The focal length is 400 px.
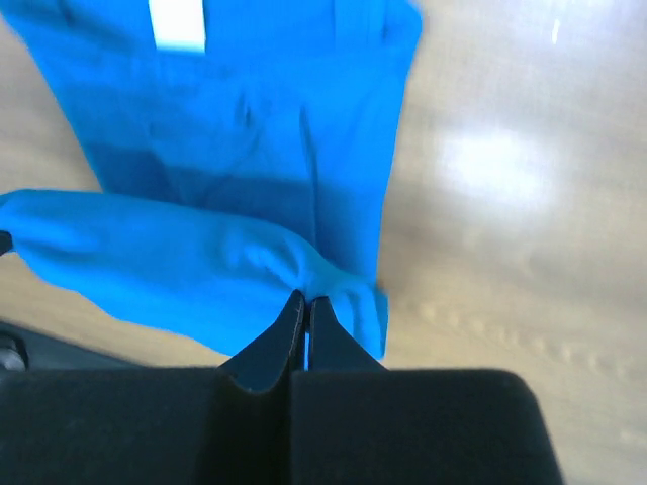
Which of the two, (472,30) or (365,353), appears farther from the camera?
(472,30)

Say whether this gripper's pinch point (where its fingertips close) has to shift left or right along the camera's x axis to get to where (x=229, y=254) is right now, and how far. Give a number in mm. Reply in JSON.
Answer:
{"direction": "left", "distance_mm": 34}

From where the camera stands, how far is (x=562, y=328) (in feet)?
0.937

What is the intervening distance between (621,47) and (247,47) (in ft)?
0.591

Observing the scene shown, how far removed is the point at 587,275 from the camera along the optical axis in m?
0.256

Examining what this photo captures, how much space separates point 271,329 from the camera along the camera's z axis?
0.338ft

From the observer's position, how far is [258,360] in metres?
0.083

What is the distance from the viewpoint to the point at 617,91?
193 mm

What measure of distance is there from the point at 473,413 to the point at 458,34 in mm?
204

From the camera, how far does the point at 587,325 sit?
0.280m

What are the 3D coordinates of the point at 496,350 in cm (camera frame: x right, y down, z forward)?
(13.4, 8.3, 31.0)

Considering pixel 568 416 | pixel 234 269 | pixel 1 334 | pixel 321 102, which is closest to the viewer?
pixel 234 269

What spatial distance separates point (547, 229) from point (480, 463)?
249 millimetres

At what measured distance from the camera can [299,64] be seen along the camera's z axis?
20.4cm

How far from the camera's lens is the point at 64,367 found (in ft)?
1.431

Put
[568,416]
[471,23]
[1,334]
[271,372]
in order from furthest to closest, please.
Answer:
1. [1,334]
2. [568,416]
3. [471,23]
4. [271,372]

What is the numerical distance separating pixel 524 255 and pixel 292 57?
0.186 meters

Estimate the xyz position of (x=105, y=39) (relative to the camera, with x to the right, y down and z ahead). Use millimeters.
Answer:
(-120, -112, 214)

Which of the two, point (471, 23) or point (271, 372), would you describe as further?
point (471, 23)

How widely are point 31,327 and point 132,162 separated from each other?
0.896ft

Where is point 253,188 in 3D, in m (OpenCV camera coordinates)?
(-0.046, -0.035, 0.250)

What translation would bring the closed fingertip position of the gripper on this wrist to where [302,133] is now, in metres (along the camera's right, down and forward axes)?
(-0.007, -0.083, 0.078)

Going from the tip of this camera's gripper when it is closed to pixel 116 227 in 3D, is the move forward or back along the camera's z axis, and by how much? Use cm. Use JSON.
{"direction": "forward", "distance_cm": 3.0}

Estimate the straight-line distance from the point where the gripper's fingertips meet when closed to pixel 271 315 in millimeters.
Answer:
23

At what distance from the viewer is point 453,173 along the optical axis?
23.2 centimetres

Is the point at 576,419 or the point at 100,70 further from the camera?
the point at 576,419
